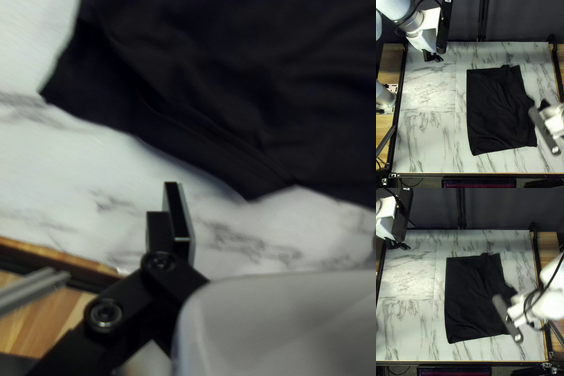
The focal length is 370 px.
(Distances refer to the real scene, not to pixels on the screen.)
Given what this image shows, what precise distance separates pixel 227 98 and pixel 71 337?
0.989 feet

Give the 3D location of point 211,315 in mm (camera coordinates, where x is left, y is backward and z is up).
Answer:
(-4, -74, -25)

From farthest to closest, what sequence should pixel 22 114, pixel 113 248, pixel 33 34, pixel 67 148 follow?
pixel 113 248, pixel 67 148, pixel 22 114, pixel 33 34

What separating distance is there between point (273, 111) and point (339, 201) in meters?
0.181

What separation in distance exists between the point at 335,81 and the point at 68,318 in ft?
1.321

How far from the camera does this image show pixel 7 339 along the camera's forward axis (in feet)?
1.398

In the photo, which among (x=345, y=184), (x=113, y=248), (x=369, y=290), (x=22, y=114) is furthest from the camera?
(x=345, y=184)

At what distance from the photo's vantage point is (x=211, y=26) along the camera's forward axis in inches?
12.34

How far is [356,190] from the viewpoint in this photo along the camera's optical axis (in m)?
0.489

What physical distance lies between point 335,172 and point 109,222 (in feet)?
0.845

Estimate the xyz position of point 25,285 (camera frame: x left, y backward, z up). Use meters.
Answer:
(0.157, -0.336, -0.095)

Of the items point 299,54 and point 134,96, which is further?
point 299,54

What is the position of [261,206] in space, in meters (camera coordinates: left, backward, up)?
(-0.085, -0.454, -0.022)

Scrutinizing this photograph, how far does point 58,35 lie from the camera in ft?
0.950

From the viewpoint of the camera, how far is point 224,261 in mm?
475

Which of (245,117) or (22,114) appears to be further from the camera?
(245,117)

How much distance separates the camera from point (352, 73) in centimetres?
39.6

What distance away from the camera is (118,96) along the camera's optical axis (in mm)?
327

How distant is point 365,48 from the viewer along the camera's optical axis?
1.291 ft

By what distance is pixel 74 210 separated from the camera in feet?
1.212

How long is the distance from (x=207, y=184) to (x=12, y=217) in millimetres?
210

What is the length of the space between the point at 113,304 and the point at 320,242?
463 mm
